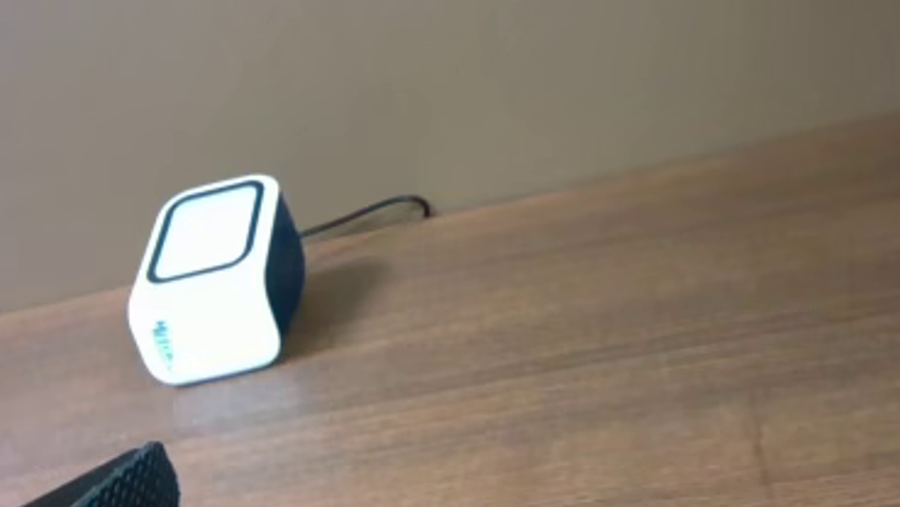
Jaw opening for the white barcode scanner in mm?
~111 millimeters
